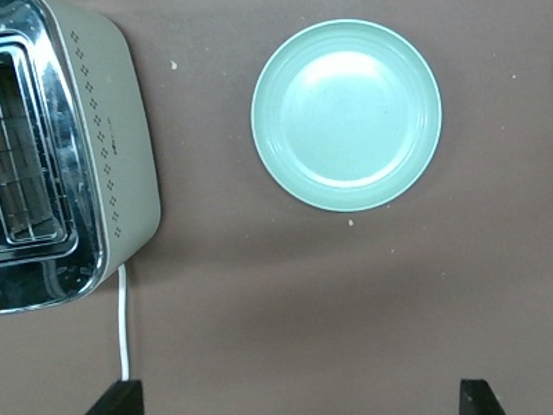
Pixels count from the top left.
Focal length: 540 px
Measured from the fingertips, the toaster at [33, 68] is 13.2 inches away.
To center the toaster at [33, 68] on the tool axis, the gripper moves 8.2 inches left and 5.1 inches up.
